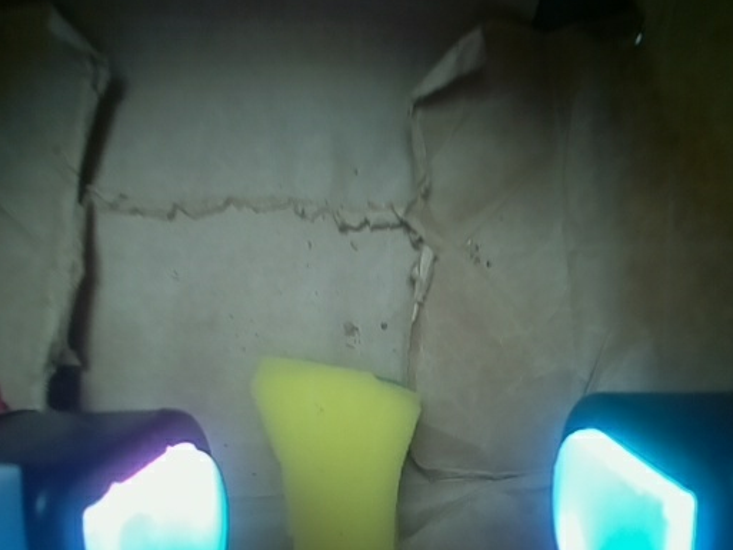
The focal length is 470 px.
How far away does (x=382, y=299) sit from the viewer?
15.7 centimetres

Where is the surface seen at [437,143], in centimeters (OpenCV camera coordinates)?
(2.3, -4.3, 15.4)

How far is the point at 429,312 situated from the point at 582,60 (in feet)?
0.316

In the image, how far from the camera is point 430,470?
150 mm

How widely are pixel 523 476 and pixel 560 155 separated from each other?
10.8cm

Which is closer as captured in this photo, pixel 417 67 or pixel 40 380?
pixel 40 380

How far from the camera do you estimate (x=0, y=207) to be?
0.460ft

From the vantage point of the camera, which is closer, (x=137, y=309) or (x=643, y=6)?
(x=643, y=6)

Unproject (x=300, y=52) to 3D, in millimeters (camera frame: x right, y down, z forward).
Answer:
(-23, -77, 160)

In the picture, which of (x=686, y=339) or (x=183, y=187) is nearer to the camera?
(x=686, y=339)

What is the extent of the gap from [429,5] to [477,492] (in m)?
0.164

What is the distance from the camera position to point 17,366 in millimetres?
134

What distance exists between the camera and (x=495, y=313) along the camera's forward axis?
159 millimetres

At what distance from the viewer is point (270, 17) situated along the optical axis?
0.519 ft

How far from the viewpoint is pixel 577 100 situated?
0.152 meters

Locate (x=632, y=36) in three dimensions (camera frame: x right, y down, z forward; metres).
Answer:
(0.081, -0.073, 0.136)

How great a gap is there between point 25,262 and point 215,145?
6.9 centimetres

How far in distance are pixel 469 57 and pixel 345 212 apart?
0.061 metres

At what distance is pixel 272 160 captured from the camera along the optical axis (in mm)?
157

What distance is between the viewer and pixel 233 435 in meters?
0.146

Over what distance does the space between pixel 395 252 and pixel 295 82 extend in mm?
67
